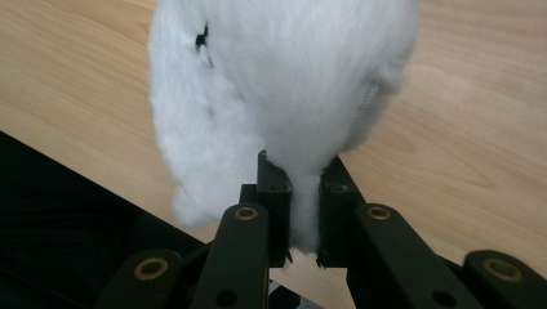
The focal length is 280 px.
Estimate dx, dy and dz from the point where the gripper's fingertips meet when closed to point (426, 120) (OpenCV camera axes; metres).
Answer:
(0.082, -0.027, 0.053)

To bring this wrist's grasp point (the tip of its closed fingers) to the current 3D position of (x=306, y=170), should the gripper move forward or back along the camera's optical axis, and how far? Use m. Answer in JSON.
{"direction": "back", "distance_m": 0.023}

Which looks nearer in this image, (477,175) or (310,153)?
(310,153)

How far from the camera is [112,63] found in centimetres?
20.6

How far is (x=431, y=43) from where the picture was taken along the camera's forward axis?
6.31 inches

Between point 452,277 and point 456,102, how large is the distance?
0.469 ft

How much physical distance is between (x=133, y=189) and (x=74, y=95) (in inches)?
3.44

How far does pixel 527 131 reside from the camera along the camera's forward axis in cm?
15.6

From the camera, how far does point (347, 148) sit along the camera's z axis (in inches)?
6.90

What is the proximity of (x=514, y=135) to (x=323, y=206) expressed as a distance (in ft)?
0.473

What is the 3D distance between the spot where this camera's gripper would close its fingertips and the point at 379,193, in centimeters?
8.8

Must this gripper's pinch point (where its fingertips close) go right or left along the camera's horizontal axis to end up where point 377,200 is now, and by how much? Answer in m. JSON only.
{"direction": "right", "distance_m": 0.057}

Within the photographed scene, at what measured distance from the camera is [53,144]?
0.226 m

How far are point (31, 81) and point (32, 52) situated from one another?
2.3 centimetres

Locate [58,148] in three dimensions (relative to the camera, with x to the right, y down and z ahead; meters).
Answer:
(-0.174, -0.004, 0.226)

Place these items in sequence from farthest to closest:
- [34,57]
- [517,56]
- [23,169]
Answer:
[23,169], [34,57], [517,56]

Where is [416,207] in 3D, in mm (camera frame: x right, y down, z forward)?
(88, 33, 173)

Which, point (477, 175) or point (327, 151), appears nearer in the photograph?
point (327, 151)

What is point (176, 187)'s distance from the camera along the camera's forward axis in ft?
0.669

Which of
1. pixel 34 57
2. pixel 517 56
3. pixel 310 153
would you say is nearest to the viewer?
pixel 310 153

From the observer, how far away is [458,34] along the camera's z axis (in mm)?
157

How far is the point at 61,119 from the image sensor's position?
22.2cm

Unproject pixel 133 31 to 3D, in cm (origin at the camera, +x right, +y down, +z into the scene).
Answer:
(-10.0, -8.8, 19.9)

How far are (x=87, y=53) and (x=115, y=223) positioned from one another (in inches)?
9.34

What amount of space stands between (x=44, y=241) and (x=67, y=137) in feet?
0.696

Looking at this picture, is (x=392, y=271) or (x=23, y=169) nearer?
(x=392, y=271)

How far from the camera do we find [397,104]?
0.168 m
